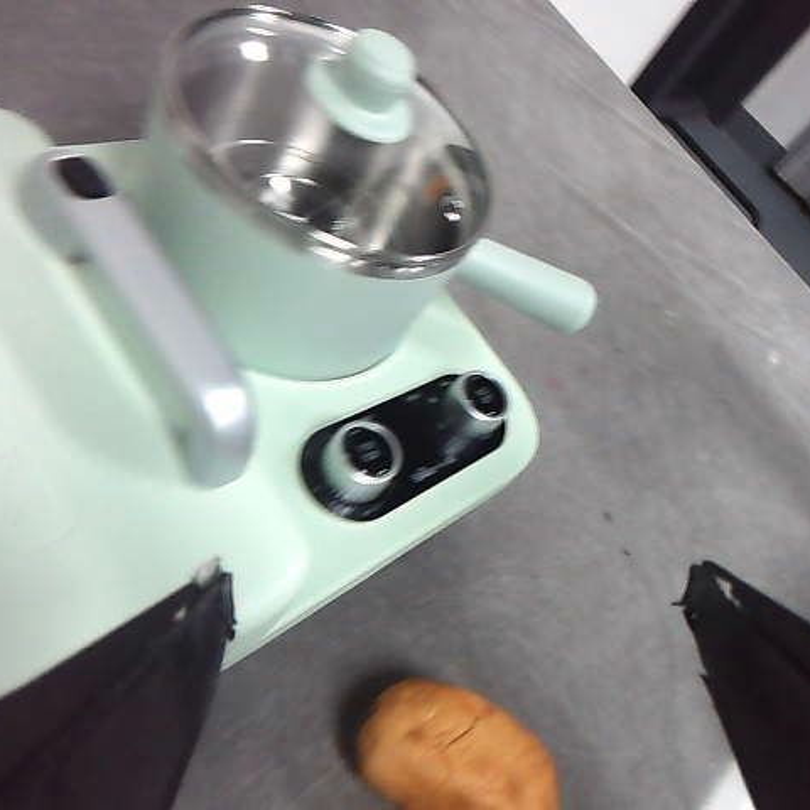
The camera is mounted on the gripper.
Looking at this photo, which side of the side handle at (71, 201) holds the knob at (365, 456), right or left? Right.
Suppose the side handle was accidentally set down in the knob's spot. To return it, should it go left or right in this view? Left.
